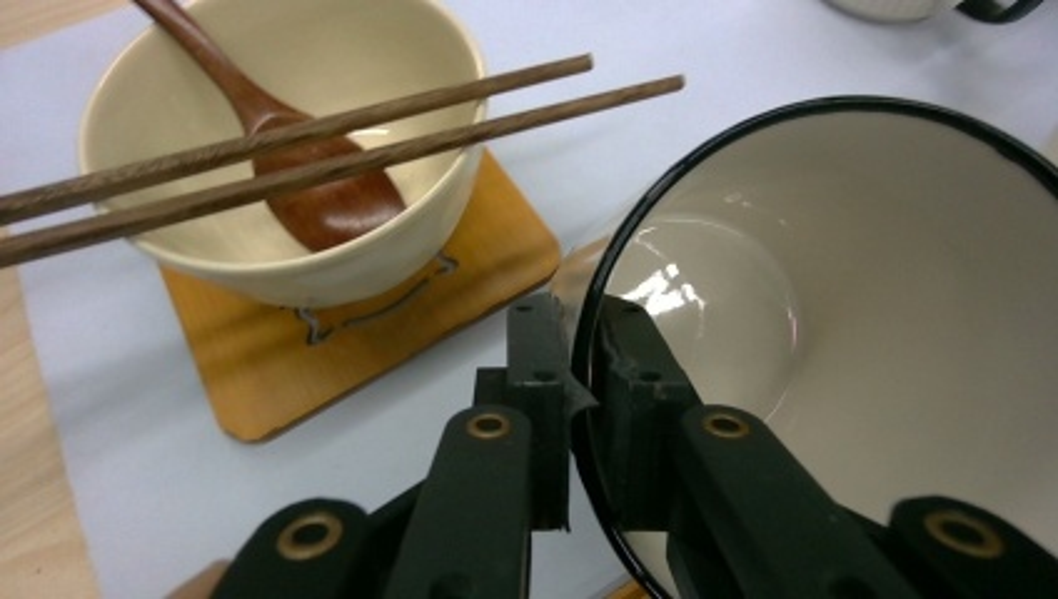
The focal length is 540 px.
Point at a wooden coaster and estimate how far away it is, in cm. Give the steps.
Pixel: (273, 378)
Edges: (197, 361), (548, 231)
Apparent span = √((548 - 197)² + (361 - 231)²) = 374 px
Actual span ≈ 14.1 cm
Distance from the camera = focal length · actual span / apparent span = 540 · 14.1 / 374 = 20.4 cm
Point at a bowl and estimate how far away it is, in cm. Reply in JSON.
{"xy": [340, 56], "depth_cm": 20.8}
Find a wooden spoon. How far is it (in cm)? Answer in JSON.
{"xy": [333, 210], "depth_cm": 18.6}
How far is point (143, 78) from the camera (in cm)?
17.6
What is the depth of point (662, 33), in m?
0.27
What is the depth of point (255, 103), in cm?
18.2
